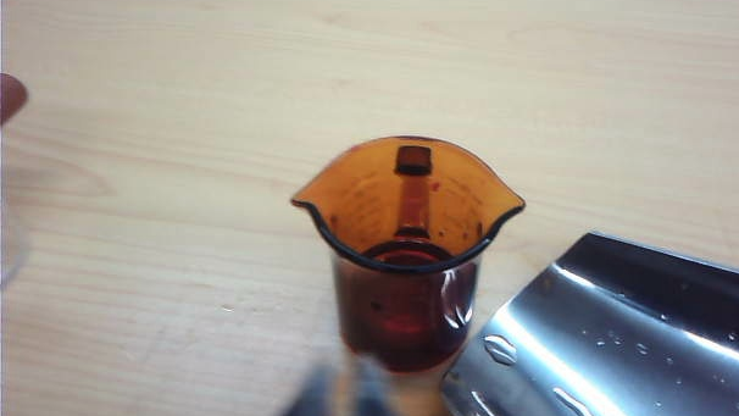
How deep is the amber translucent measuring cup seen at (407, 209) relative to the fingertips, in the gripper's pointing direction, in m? Around 0.104 metres.
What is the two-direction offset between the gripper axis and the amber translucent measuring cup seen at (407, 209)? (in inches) 0.4 inches right, then 1.7 inches down.
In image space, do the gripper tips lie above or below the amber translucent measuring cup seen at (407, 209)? Below.
